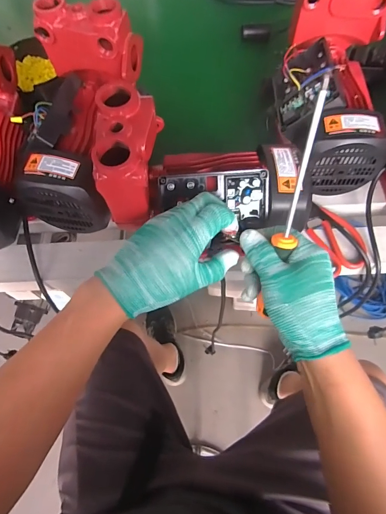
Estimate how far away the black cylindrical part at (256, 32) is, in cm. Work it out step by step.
Opposite edges: (240, 33), (271, 33)
Actual size ≈ 6.3 cm
Apparent size = 271 − 240 = 31 px
Focal length ≈ 320 px
Depth = focal length × actual size / apparent size = 320 × 6.3 / 31 = 65.0 cm
